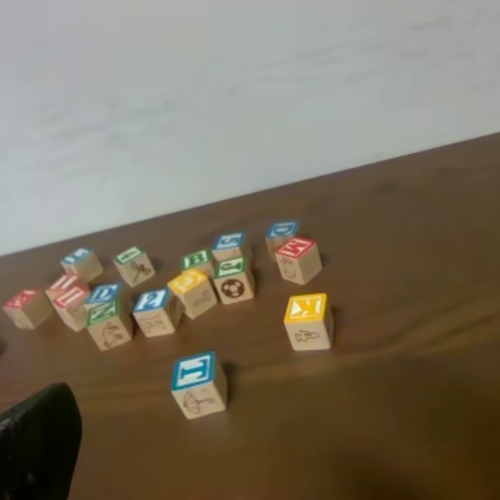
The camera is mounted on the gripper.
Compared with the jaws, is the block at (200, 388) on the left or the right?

left

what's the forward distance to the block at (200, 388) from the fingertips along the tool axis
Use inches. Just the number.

6.4

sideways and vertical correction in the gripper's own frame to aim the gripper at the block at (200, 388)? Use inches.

left: 2.5, then down: 5.5

